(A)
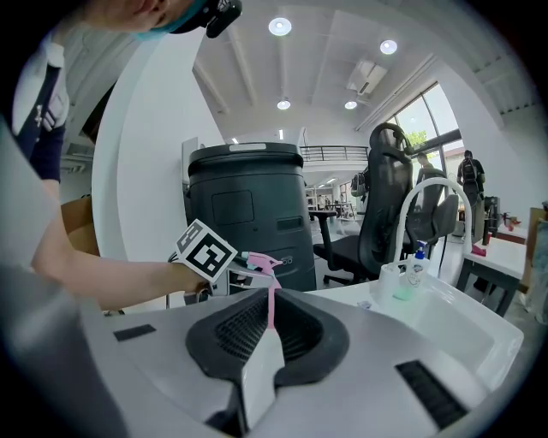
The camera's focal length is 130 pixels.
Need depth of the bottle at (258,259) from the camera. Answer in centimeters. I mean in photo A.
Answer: 28.7 cm.
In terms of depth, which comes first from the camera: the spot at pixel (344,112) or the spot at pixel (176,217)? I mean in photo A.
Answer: The spot at pixel (176,217).
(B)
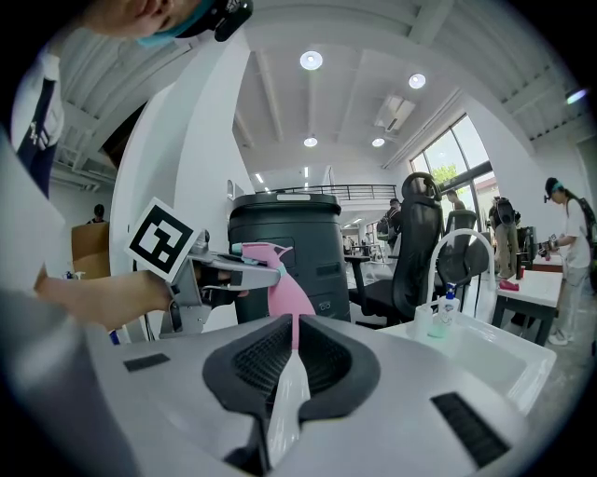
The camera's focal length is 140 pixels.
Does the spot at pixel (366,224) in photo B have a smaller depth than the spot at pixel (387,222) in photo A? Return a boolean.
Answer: False
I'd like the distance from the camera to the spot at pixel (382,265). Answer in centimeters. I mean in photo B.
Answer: 147.1 cm.
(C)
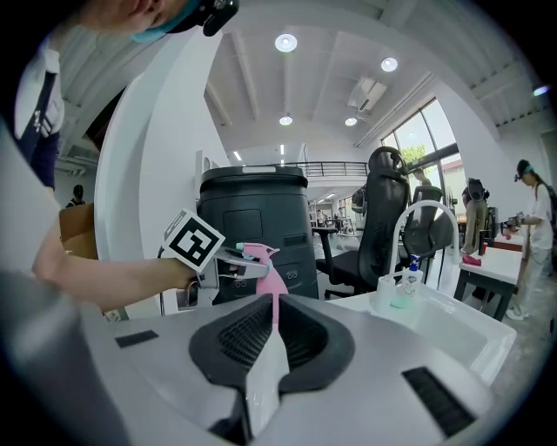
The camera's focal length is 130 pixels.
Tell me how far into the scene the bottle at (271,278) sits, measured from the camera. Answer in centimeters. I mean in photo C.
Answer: 25.4 cm.
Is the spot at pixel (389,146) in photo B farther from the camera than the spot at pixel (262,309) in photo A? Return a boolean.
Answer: True
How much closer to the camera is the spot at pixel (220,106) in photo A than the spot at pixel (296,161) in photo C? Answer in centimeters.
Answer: 202.7 cm.
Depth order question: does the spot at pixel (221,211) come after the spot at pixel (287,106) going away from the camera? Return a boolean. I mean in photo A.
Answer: False
